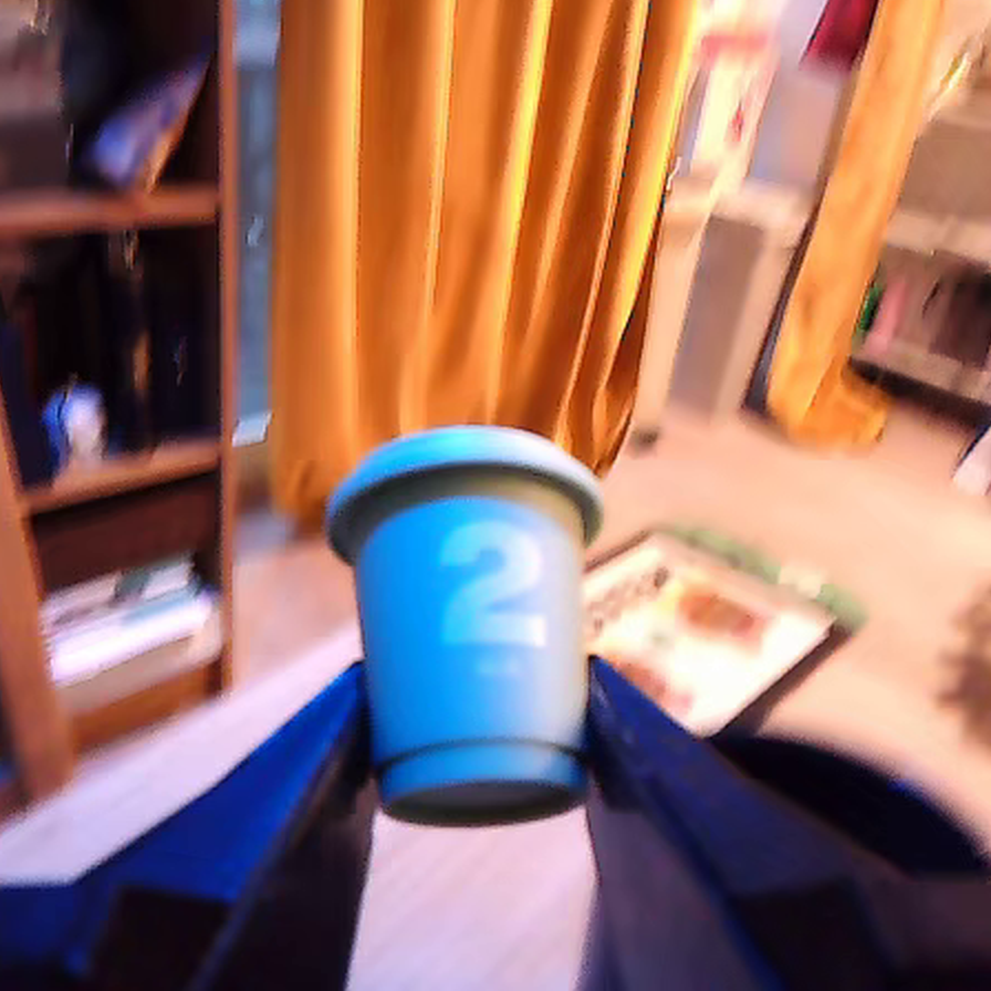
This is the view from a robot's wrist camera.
**Question:** how long is the thing, the blue capsule near (x=465, y=620)
Use centimetres.
**Answer:** 4.7 cm

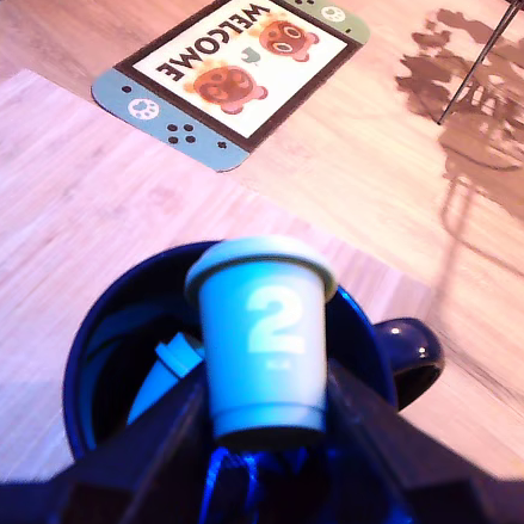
**Question:** how long is the thing, the pale capsule near (x=264, y=331)
Use centimetres.
**Answer:** 4.4 cm

